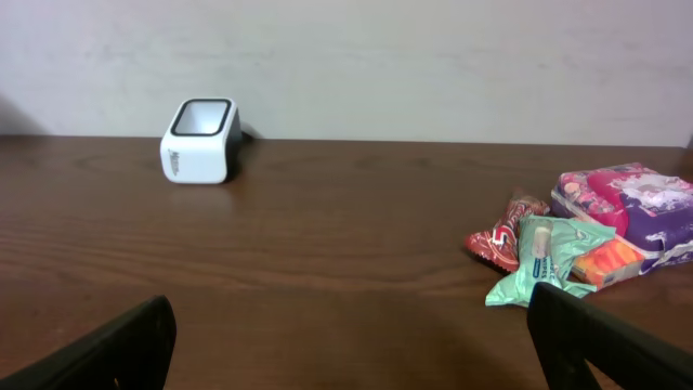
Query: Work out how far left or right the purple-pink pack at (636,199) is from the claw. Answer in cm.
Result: The arm's lateral step to align the jaws with the purple-pink pack at (636,199) is 28.7 cm to the right.
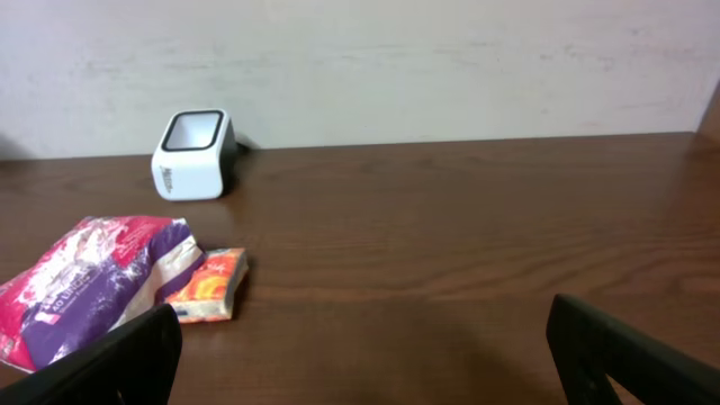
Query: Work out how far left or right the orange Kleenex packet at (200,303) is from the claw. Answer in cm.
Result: The arm's lateral step to align the jaws with the orange Kleenex packet at (200,303) is 12.5 cm to the left.
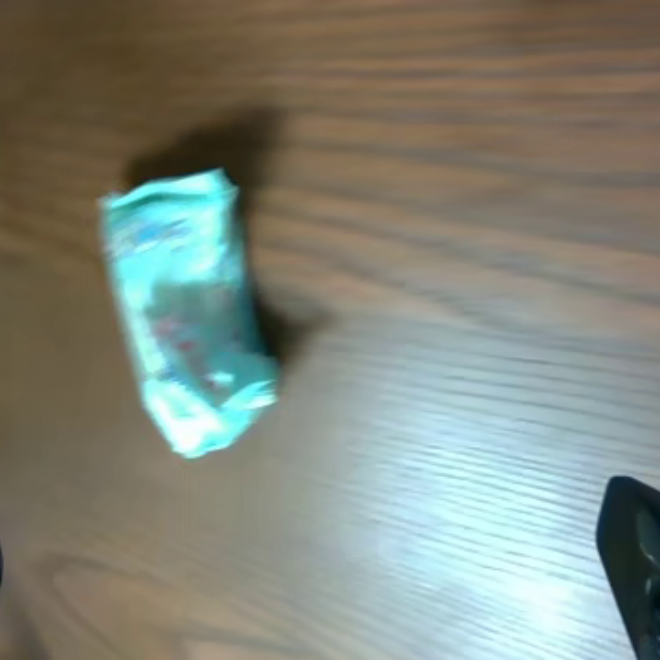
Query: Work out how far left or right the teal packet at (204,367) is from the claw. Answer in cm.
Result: The arm's lateral step to align the jaws with the teal packet at (204,367) is 3.1 cm to the left.
